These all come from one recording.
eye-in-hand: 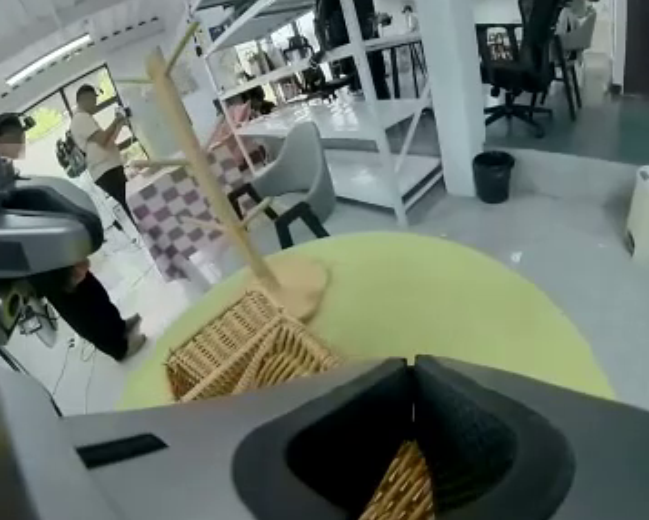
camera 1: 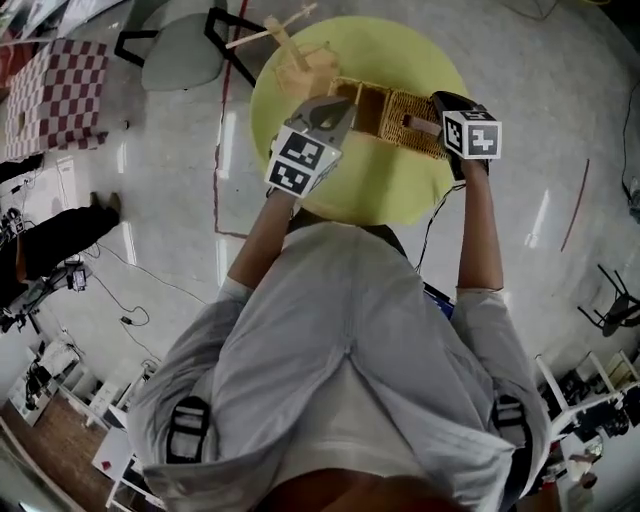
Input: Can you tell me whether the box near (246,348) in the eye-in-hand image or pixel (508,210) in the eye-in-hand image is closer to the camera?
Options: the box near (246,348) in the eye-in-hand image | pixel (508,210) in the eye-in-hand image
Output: the box near (246,348) in the eye-in-hand image
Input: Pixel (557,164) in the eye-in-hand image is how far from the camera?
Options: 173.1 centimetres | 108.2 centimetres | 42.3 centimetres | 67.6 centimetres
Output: 108.2 centimetres
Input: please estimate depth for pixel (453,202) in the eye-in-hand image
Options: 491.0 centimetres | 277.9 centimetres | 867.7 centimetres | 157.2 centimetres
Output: 157.2 centimetres
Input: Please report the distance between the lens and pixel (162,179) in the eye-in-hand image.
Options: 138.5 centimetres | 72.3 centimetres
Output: 138.5 centimetres
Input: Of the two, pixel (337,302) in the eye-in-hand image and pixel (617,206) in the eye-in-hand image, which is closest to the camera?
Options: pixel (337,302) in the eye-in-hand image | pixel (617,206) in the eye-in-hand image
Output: pixel (337,302) in the eye-in-hand image
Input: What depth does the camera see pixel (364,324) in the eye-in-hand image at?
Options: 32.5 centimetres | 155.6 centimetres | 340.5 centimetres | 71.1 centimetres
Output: 32.5 centimetres
